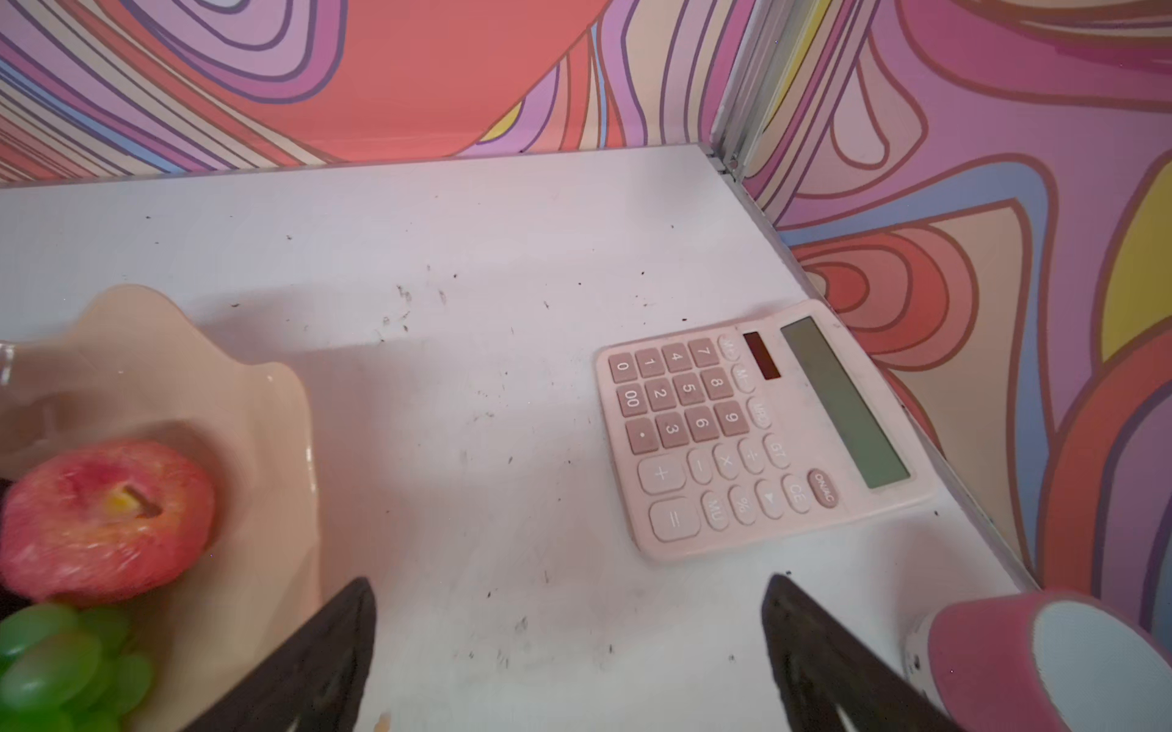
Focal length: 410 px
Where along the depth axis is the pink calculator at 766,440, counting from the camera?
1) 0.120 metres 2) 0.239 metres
2)
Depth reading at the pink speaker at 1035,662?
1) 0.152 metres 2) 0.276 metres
1)
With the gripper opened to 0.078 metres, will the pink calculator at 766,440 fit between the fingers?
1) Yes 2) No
2)
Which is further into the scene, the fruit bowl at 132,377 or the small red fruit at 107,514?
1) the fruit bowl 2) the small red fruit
1)
